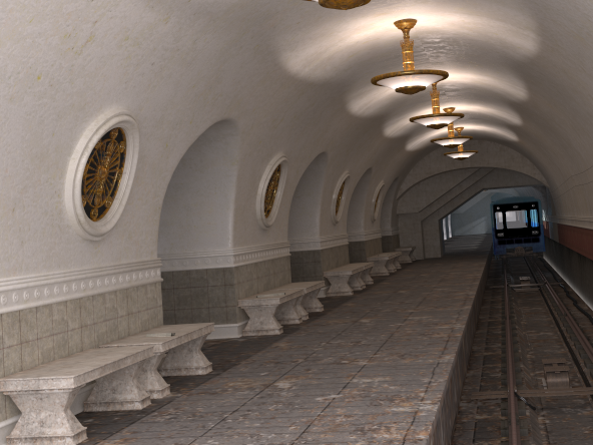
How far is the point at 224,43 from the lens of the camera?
30.2ft

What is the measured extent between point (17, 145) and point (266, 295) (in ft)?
21.2

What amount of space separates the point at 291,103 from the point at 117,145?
15.8 feet

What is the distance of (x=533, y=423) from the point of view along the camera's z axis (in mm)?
10579

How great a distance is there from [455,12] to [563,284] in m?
20.1

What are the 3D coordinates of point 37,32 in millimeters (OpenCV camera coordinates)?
(-1835, -1350, 6358)

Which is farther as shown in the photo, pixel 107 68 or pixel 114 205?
pixel 114 205

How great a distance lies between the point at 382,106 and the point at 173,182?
248 inches

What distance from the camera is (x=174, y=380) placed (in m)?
9.25

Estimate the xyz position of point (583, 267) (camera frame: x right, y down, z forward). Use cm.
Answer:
(736, 115, 2252)

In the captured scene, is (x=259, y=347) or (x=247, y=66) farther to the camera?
(x=259, y=347)

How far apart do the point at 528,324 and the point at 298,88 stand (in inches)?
411

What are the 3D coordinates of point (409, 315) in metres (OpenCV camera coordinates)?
(1.73, 1.41, 13.62)

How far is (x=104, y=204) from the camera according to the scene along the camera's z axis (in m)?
8.51

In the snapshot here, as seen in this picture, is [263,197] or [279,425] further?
[263,197]

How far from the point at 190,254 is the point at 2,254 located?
583cm

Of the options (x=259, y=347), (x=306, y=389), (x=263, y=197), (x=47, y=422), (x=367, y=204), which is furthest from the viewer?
(x=367, y=204)

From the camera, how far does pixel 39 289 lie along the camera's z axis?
7.41 meters

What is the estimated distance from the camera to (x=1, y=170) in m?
6.72

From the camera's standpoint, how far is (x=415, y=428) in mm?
6255

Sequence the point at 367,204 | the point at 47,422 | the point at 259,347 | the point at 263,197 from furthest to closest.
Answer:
the point at 367,204
the point at 263,197
the point at 259,347
the point at 47,422

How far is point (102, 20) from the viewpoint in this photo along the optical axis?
697cm

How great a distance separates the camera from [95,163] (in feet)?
26.5
